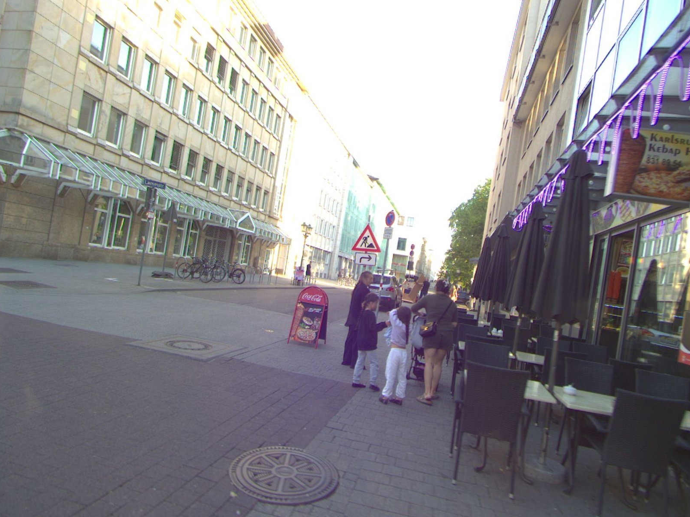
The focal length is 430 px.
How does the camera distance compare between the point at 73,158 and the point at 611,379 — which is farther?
the point at 73,158

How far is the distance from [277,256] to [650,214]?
38.0 m

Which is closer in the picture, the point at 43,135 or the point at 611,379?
the point at 611,379

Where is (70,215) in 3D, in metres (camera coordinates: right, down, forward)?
(-11.26, -1.68, 17.59)

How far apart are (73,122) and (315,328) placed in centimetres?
1516

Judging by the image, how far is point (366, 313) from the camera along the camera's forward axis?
220 inches

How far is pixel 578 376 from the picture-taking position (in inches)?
163

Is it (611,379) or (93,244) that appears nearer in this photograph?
(611,379)

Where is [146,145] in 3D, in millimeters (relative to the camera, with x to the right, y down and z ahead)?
(-9736, -5332, 21131)

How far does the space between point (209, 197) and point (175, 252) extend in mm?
4069

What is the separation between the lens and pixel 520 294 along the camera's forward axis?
18.0ft

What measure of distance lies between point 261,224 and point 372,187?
143 ft

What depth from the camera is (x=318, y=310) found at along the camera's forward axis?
8.09 meters

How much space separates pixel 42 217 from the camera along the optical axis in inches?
646

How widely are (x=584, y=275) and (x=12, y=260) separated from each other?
691 inches

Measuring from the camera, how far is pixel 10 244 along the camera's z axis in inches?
605

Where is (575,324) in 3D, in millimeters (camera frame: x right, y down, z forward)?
(1927, 533, 3538)

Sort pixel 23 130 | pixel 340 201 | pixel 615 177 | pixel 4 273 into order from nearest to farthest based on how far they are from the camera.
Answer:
pixel 615 177 → pixel 4 273 → pixel 23 130 → pixel 340 201

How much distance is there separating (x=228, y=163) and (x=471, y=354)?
2621 centimetres

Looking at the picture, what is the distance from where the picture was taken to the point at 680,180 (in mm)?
4293

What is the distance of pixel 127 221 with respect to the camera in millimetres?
21045

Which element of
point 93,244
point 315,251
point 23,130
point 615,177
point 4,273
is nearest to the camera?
point 615,177

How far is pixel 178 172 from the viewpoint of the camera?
2392cm
